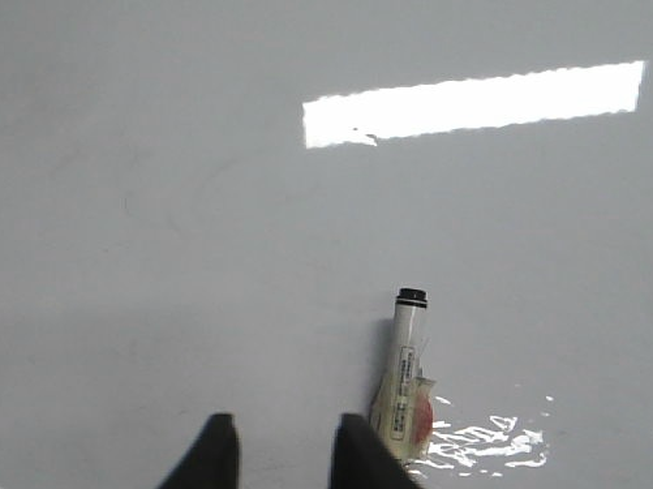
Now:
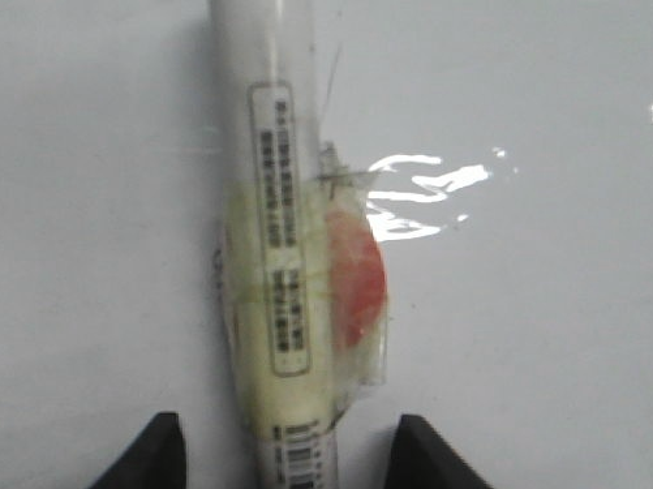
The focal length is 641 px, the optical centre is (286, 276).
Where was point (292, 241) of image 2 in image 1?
[405, 395]
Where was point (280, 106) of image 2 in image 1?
[410, 354]
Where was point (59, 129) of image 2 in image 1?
[329, 343]
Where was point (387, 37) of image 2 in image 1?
[446, 337]
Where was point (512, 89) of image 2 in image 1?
[489, 365]
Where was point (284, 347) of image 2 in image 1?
[396, 429]
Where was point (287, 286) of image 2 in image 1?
[401, 408]
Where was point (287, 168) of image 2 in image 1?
[408, 372]
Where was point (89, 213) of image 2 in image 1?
[331, 373]
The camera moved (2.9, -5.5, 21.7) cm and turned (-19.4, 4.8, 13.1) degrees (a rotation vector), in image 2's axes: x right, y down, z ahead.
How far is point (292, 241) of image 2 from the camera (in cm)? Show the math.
Match in image 1: (405, 395)
Lens distortion: small
Corrected for the turn = (405, 395) rotated by (19.4, -4.8, -13.1) degrees = (349, 154)
Disparity in y = 154 - 241 = -87 px
Pixels from centre = 154 - 276 = -122 px
Depth = (focal length * move down - pixels from centre * move ahead) / disparity = (641 * (-5.5) - (-122) * 21.7) / (-87) = (-3525.5 - (-2647.4)) / (-87) = -878.1 / (-87) = 10.1 cm
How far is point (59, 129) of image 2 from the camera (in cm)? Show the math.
Match in image 1: (329, 343)
Lens distortion: small
Corrected for the turn = (329, 343) rotated by (19.4, -4.8, -13.1) degrees = (265, 119)
Disparity in x = 265 - 59 = 206 px
Pixels from centre = 265 - 286 = -21 px
Depth = (focal length * move right - pixels from centre * move ahead) / disparity = (641 * 2.9 - (-21) * 21.7) / 206 = (1858.9 - (-455.7)) / 206 = 2314.6 / 206 = 11.2 cm
